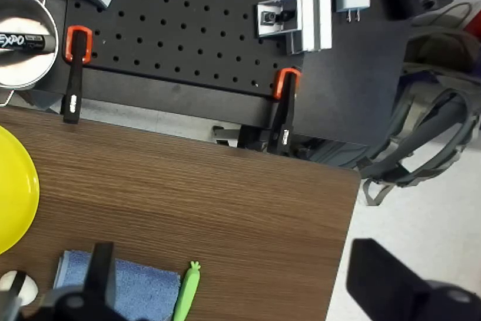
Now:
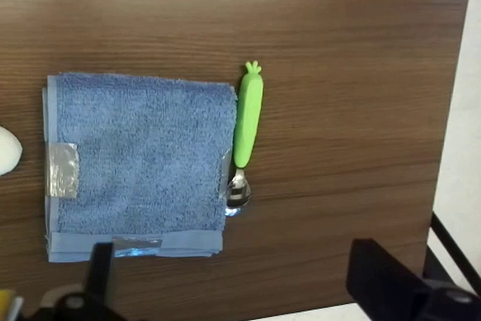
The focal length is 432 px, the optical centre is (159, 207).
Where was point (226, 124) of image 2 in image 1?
[169, 300]
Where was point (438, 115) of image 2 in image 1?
[319, 314]
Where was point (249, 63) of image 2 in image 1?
[193, 262]
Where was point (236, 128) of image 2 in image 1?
[177, 302]
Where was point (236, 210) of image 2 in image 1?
out of view
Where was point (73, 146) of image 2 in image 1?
hidden
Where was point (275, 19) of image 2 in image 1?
[214, 238]
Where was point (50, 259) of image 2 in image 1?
out of view
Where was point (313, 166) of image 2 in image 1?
out of view
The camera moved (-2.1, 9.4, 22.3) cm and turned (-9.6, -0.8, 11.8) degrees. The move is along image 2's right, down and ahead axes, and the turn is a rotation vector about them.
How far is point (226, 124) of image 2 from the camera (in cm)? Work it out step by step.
Match in image 1: (169, 300)
Lens distortion: small
Corrected for the turn = (169, 300) rotated by (9.6, 0.8, -11.8) degrees = (186, 222)
Shift in y = 222 - 124 = 98 px
Pixels from centre = 222 - 207 = 15 px
Depth = (focal length * move down - pixels from centre * move ahead) / shift = (432 * 9.4 - 15 * 22.3) / 98 = (4060.8 - 334.5) / 98 = 3726.3 / 98 = 38.0 cm
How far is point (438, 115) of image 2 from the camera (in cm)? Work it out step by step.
Match in image 1: (319, 314)
Lens distortion: small
Corrected for the turn = (319, 314) rotated by (9.6, 0.8, -11.8) degrees = (333, 206)
Shift in x = 333 - 438 = -105 px
Pixels from centre = 333 - 159 = 174 px
Depth = (focal length * move right - pixels from centre * move ahead) / shift = (432 * (-2.1) - 174 * 22.3) / (-105) = (-907.2 - 3880.2) / (-105) = -4787.4 / (-105) = 45.6 cm
